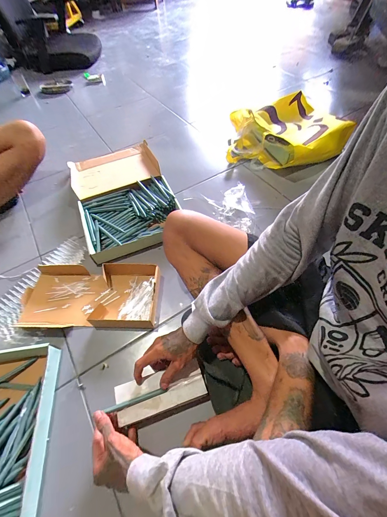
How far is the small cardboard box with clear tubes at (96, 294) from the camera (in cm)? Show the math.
Endpoints: (23, 295), (158, 297)
Real size ≈ 36.4 cm
Size in the image = sqrt((158 - 23)^2 + (297 - 295)^2) = 135 px
Focal length ≈ 230 px
Distance = focal length * real size / size in the image = 230 * 36.4 / 135 = 62.0 cm
